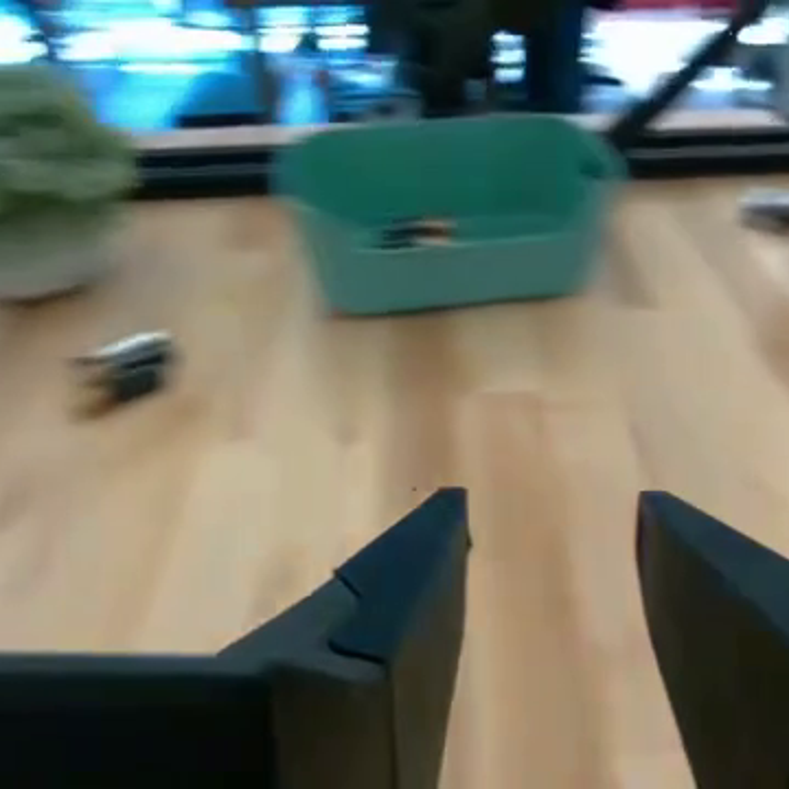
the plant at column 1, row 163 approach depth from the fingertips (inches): 12.4
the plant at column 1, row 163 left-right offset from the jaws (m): left by 0.286
